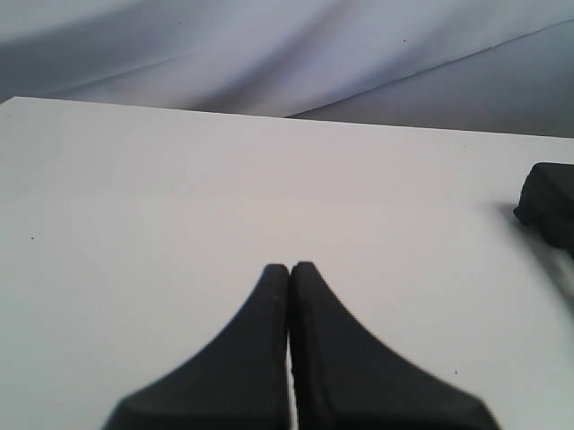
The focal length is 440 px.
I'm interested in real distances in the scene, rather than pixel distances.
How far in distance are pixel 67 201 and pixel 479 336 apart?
0.415 m

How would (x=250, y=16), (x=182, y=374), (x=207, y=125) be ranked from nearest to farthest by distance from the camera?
(x=182, y=374), (x=207, y=125), (x=250, y=16)

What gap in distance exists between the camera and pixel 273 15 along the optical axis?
32.91 inches

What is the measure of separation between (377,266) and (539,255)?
164mm

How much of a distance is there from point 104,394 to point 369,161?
1.337 feet

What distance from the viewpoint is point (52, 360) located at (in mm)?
310

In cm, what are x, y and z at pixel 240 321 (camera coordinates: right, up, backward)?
(-0.9, -2.4, -8.5)

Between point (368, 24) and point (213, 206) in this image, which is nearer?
point (213, 206)

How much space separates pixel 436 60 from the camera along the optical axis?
88.2 centimetres

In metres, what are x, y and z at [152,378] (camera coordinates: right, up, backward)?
(-0.090, -0.124, -0.301)

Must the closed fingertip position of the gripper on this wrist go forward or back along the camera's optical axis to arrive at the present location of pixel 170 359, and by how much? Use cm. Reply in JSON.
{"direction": "forward", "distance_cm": 19.5}

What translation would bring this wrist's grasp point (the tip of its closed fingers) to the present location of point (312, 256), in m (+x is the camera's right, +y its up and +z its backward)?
(0.024, -0.026, -0.295)

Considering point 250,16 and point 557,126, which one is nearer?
point 250,16

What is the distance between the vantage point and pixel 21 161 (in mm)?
537

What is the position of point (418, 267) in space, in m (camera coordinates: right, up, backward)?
(0.123, -0.067, -0.410)

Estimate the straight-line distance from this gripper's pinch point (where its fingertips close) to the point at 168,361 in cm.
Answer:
22.7

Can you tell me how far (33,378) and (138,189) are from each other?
23.8 cm

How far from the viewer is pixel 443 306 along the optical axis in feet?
1.210

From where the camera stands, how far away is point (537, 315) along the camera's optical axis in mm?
366

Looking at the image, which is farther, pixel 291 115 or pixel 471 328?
pixel 291 115

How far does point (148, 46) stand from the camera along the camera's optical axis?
0.870 metres

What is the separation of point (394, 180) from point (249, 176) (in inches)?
6.96

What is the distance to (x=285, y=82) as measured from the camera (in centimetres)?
90.7

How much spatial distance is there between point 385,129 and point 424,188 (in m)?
0.169

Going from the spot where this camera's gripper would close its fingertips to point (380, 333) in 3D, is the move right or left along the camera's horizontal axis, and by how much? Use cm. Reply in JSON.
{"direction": "right", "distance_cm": 7.2}

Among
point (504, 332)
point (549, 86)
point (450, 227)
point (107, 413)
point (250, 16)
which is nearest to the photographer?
point (107, 413)

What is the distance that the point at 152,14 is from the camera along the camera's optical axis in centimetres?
83.9
